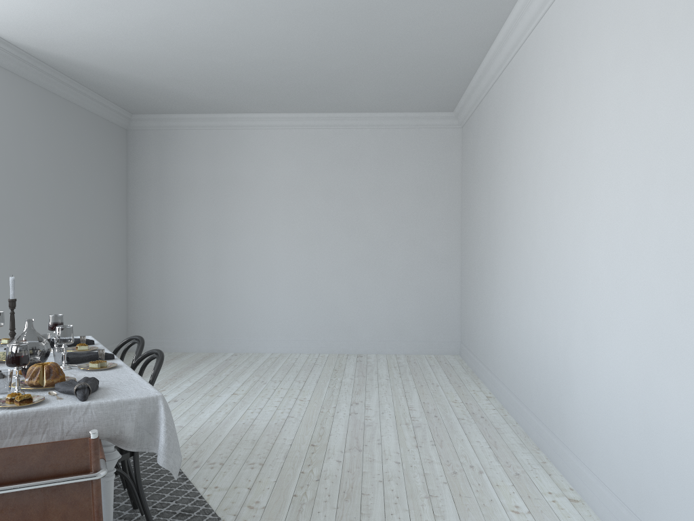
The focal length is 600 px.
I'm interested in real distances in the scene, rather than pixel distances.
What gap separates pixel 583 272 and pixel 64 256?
18.5 feet

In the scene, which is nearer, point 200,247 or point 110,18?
point 110,18

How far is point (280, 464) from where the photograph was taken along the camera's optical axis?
403 centimetres

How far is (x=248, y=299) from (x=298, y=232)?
3.89ft

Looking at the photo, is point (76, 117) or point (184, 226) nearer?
point (76, 117)

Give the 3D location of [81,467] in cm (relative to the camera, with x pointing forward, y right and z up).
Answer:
(199, -88, -68)

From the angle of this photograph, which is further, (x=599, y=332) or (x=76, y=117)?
(x=76, y=117)

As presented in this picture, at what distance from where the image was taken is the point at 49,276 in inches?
257

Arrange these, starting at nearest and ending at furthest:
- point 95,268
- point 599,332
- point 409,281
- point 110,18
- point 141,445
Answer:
point 141,445 → point 599,332 → point 110,18 → point 95,268 → point 409,281

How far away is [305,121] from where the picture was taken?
837 centimetres

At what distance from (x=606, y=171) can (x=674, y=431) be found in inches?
54.7

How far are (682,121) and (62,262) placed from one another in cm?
634

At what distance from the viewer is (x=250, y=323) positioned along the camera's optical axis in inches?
335

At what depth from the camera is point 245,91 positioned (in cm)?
719

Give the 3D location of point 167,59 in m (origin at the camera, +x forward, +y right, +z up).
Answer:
(6.01, -1.80, 2.01)

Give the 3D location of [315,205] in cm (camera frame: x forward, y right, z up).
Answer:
(846, -44, 77)

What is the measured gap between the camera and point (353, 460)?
4.11m

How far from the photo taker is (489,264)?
21.0 ft

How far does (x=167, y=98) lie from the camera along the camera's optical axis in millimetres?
7514

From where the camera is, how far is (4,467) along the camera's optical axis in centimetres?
189

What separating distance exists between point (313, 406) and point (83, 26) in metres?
3.89

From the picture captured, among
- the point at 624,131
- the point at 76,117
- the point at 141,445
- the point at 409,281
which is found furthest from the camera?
the point at 409,281

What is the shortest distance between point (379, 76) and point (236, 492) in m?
4.65
